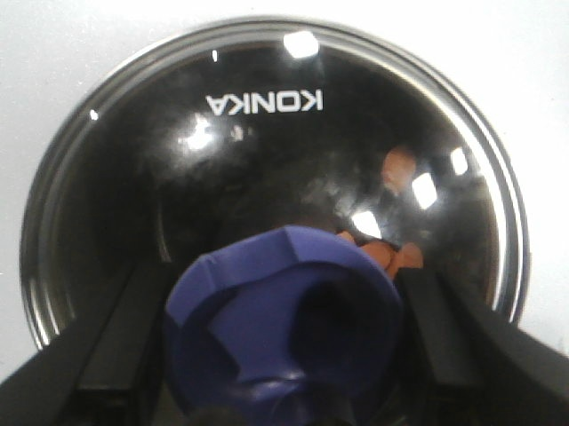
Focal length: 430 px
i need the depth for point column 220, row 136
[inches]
~6.4 in

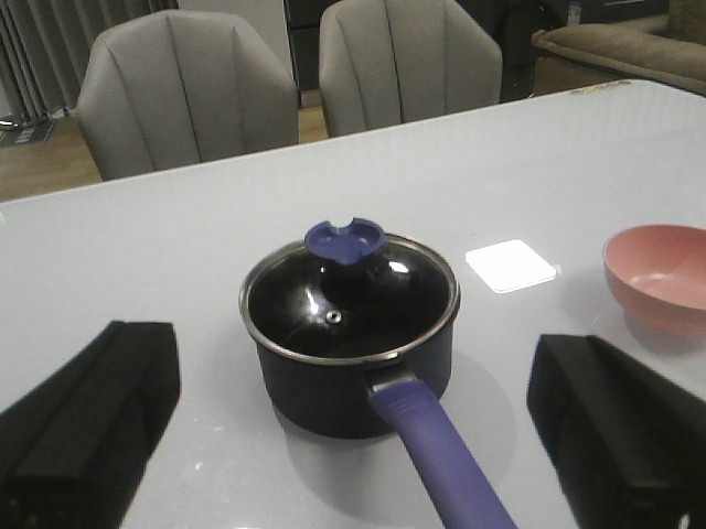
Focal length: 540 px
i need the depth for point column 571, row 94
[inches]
~40.5 in

